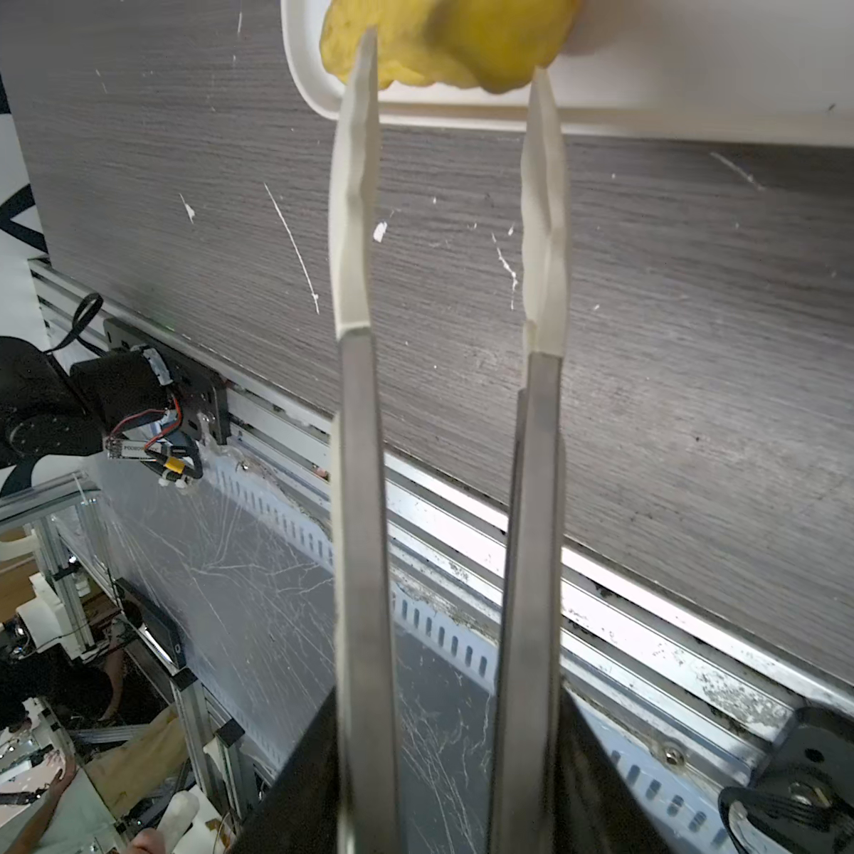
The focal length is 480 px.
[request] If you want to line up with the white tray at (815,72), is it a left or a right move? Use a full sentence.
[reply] With the gripper as reference, the white tray sits to the right.
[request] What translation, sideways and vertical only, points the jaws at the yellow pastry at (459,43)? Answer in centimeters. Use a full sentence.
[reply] Before approaching the yellow pastry at (459,43), the arm must first move 0.5 cm to the right and 12.1 cm up.
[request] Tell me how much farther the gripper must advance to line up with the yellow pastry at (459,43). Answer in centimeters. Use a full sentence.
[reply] Along the tool axis, the yellow pastry at (459,43) sits beyond the tool tip by 11.4 cm.
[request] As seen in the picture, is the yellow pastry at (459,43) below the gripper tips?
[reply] No.
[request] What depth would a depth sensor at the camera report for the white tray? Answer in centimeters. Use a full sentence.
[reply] The depth at the white tray is 13.7 cm.
